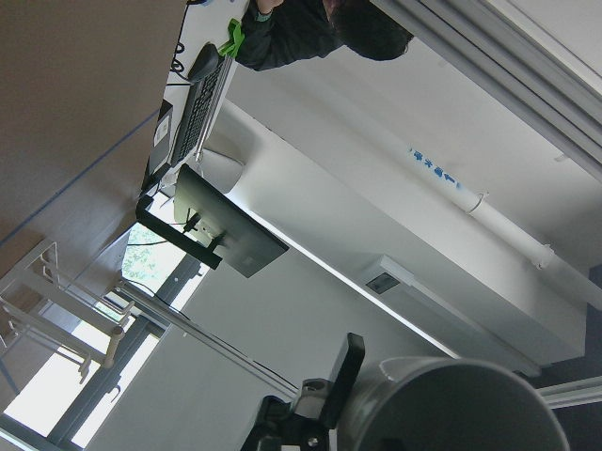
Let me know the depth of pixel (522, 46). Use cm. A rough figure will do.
43 centimetres.

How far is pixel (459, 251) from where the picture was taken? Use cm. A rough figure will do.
254 centimetres.

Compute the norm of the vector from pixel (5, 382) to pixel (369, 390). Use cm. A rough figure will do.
102 centimetres.

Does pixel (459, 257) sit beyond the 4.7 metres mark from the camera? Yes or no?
No.

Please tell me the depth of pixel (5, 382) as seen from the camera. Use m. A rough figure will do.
0.94 metres.

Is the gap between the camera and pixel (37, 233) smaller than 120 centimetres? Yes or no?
Yes.

